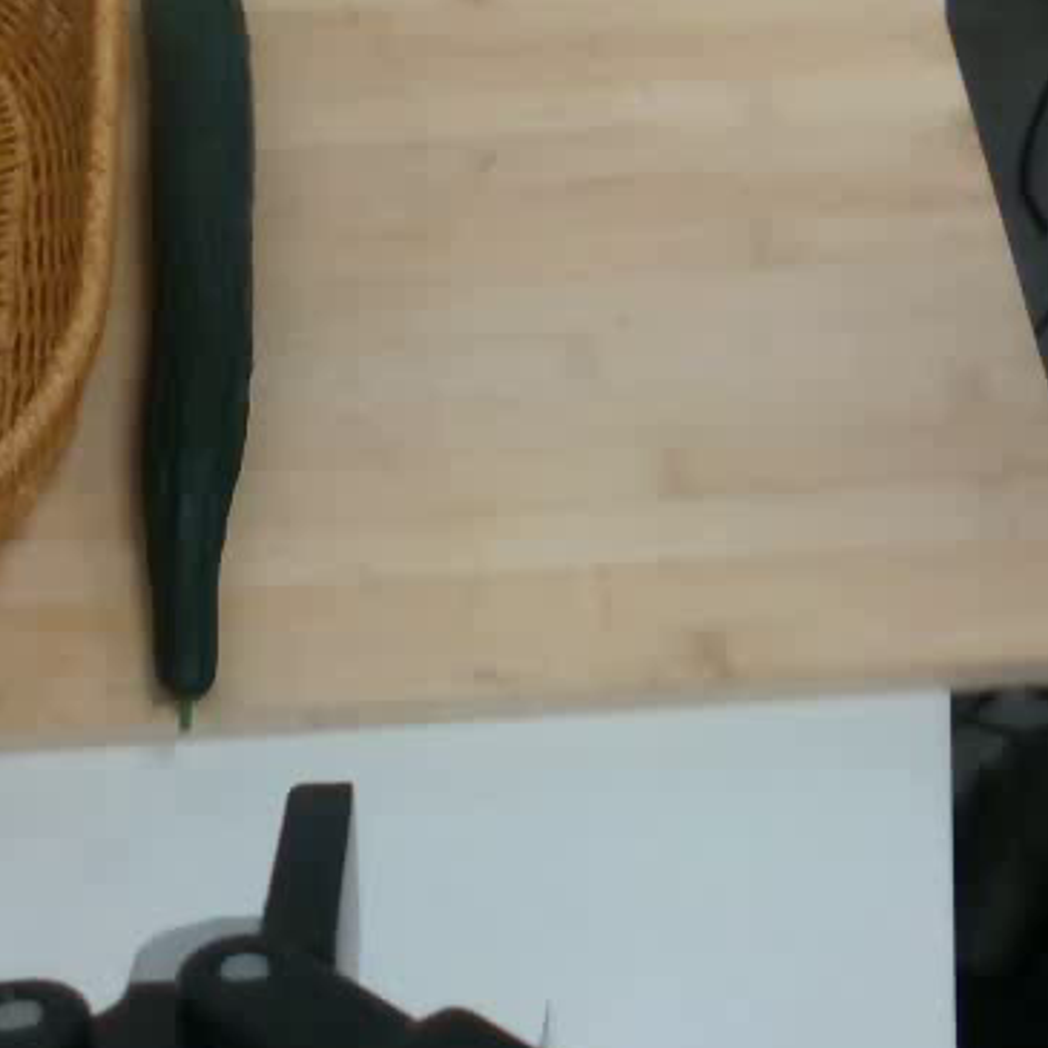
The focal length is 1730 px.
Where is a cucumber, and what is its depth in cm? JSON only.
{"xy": [199, 403], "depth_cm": 56.9}
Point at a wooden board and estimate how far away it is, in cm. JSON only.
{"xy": [653, 403], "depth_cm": 61.2}
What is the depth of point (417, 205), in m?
0.654
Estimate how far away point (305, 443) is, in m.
0.602
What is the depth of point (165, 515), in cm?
55.7
